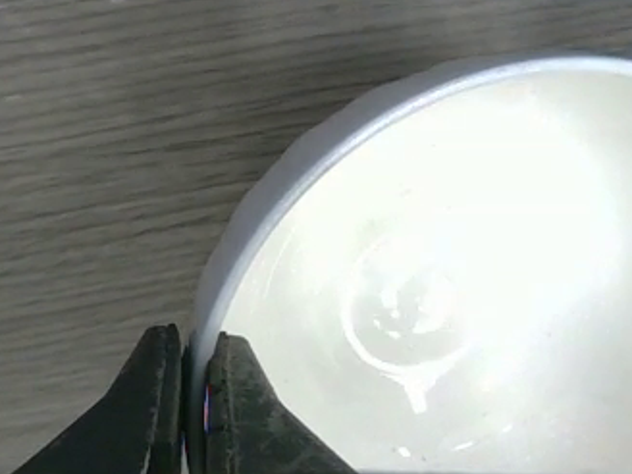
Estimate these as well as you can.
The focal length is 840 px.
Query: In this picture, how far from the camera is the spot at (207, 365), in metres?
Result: I'd estimate 0.123 m.
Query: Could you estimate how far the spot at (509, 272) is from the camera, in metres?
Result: 0.191 m.
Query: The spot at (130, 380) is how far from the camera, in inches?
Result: Approximately 4.5 in.
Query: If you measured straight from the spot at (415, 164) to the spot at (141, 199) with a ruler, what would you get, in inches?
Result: 2.5 in or so.
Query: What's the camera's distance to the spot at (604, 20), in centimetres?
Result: Maybe 20.9 cm.
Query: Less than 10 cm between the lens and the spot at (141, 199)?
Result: no
